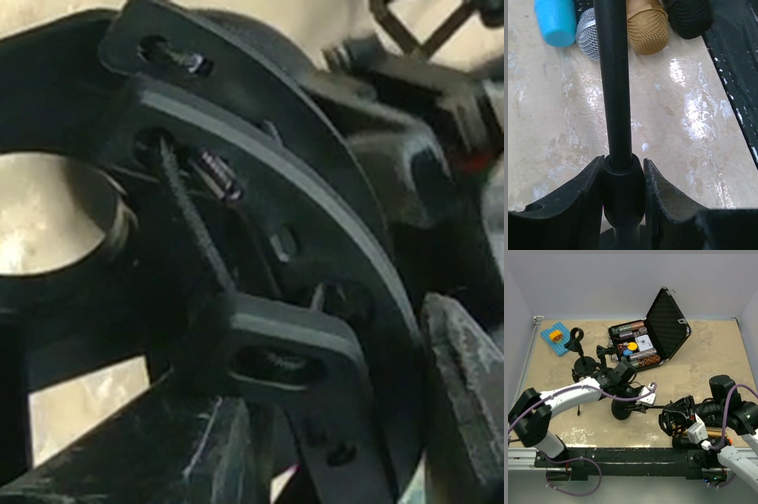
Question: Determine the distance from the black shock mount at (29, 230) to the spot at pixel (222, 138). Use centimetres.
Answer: 30.1

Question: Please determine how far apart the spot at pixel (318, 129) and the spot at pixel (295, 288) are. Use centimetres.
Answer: 2.1

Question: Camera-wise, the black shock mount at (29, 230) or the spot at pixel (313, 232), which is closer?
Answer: spot at pixel (313, 232)

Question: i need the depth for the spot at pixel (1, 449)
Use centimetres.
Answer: 16.1

